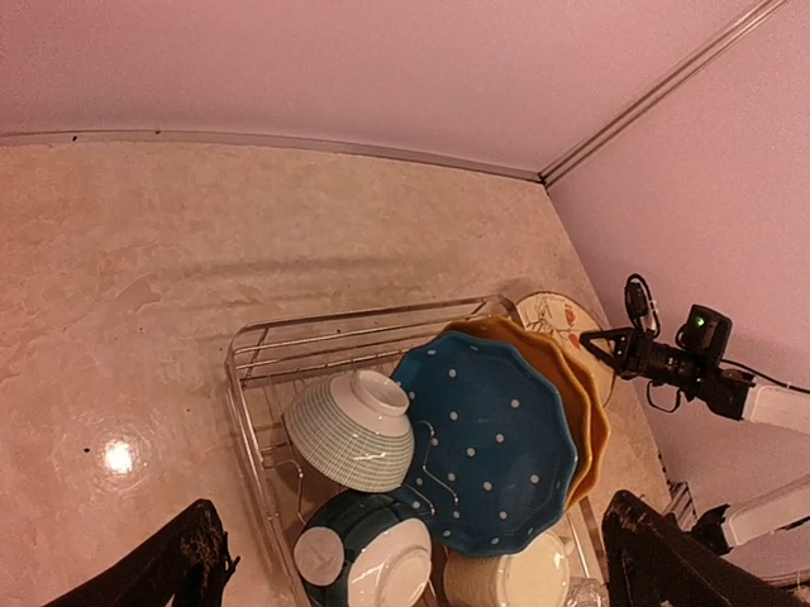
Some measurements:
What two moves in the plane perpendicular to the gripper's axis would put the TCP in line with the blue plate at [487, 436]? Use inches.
3 in to the right and 7 in down

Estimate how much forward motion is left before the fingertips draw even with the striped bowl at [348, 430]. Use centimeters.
approx. 17 cm

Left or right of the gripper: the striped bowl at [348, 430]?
left

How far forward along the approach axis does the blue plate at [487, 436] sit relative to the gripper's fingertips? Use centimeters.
approx. 21 cm

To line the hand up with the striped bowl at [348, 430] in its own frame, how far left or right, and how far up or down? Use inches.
2 in to the left and 5 in down

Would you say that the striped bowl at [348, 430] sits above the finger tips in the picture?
yes

